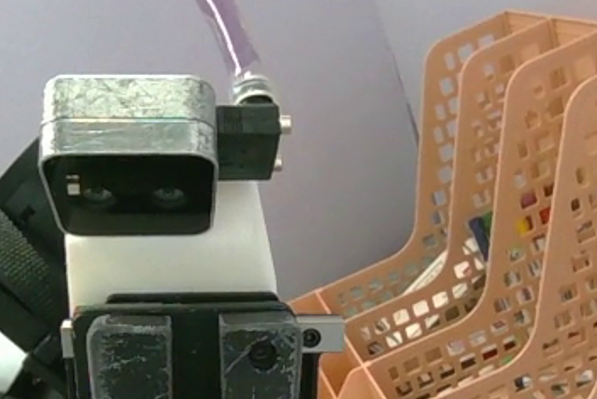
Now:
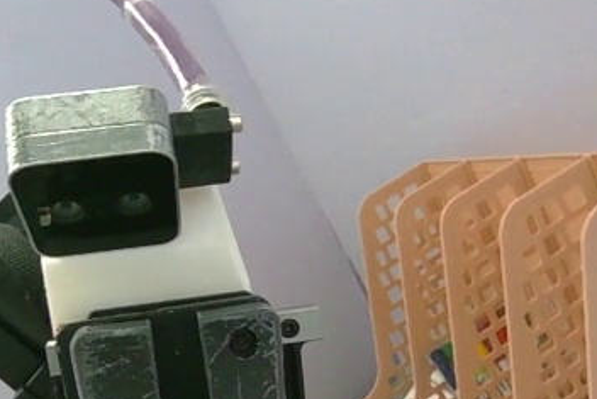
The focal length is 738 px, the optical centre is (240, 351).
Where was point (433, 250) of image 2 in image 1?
[495, 112]
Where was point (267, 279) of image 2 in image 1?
[319, 113]
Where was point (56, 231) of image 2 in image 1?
moved
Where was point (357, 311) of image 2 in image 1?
[406, 159]
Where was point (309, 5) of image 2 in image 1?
out of view
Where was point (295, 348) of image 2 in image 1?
moved
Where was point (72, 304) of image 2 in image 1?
moved
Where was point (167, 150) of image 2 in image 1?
moved
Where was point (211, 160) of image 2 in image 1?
moved
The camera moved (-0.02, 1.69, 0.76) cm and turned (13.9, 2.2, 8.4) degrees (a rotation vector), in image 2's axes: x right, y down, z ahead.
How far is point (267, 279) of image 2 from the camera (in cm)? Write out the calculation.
Match in image 1: (319, 113)
Lens distortion: small
Without the rotation = (319, 113) rotated by (-13.9, -2.2, -8.4) degrees = (266, 293)
Shift in y = 293 - 279 = 14 px
Pixels from centre = 293 - 351 = -58 px
Depth = (focal length * move down - pixels from centre * move ahead) / shift = (738 * 1.69 - (-58) * 0.76) / 14 = (1247.22 - (-44.08)) / 14 = 1291.3 / 14 = 92.2 cm
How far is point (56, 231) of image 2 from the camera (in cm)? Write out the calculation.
Match in image 1: it moved, so can't triangulate
Depth ~ 19.8 cm
